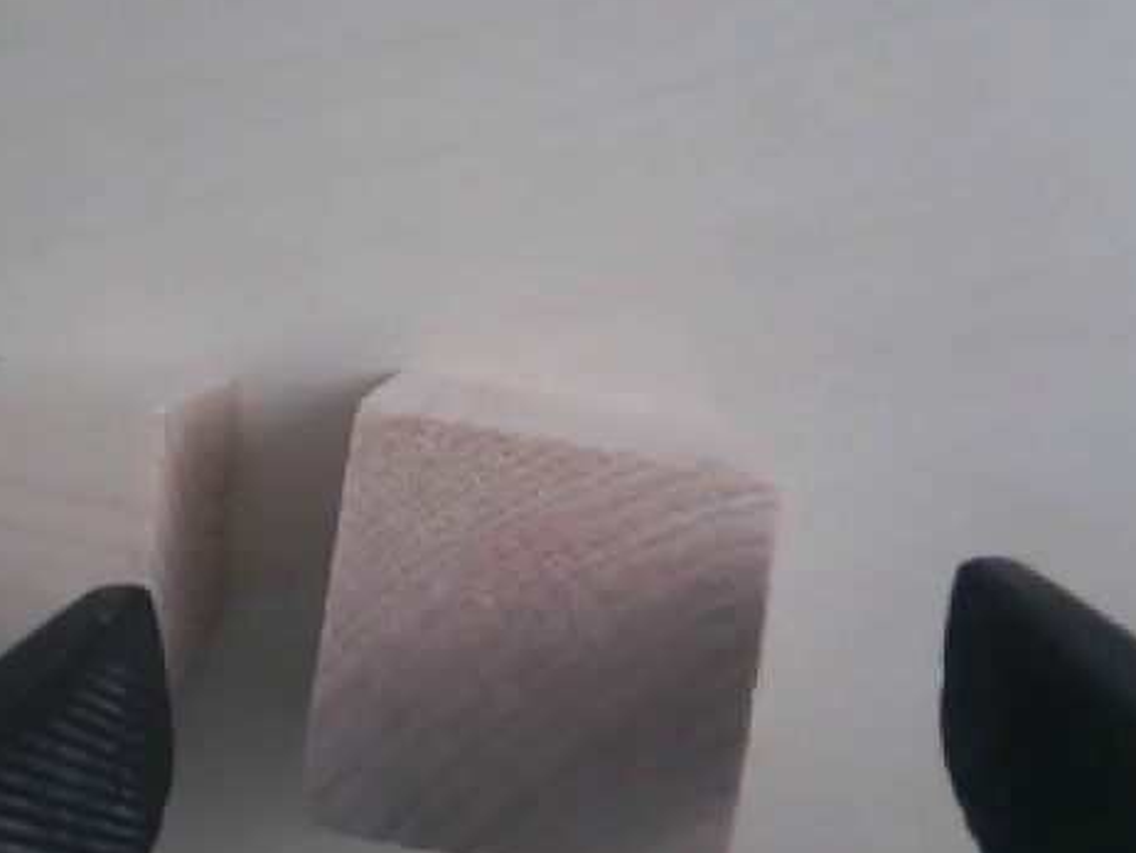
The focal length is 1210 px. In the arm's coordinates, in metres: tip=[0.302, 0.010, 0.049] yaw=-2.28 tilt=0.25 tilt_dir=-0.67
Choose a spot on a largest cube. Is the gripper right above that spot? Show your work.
Largest cube: at (542, 642)
Going straight down, the gripper lands at: (547, 610)
Error right in the picture ≈ -0.001 m
Error up in the picture ≈ -0.003 m
Picture right, in the arm's axes = (cos(yaw), sin(yaw)) = (cos(-2.28), sin(-2.28)) = (-0.651, -0.759)
Picture up, in the arm's axes = (-sin(yaw), cos(yaw)) = (0.759, -0.651)
Move = error right · picture right + error up · picture up = -0.001 · (-0.651, -0.759) + (-0.003) · (0.759, -0.651) = (-0.002, 0.003) m
Target = tip + move = (0.302, 0.010) + (-0.002, 0.003) = (0.300, 0.013) m
Distance to move = √((-0.002)² + 0.003²) = 0.004 m
Lined up (within 0.02 m)? 0.004 < 0.02, so yes
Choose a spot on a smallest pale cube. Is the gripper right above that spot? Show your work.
Smallest pale cube: at (1, 490)
Going straight down, the gripper lands at: (547, 610)
Error right in the picture ≈ -0.067 m
Error up in the picture ≈ 0.009 m
Picture right, in the arm's axes = (cos(yaw), sin(yaw)) = (cos(-2.28), sin(-2.28)) = (-0.651, -0.759)
Picture up, in the arm's axes = (-sin(yaw), cos(yaw)) = (0.759, -0.651)
Move = error right · picture right + error up · picture up = -0.067 · (-0.651, -0.759) + 0.009 · (0.759, -0.651) = (0.050, 0.045) m
Target = tip + move = (0.302, 0.010) + (0.050, 0.045) = (0.352, 0.055) m
Distance to move = √(0.050² + 0.045²) = 0.067 m
Lined up (within 0.02 m)? 0.067 ≥ 0.02, so no
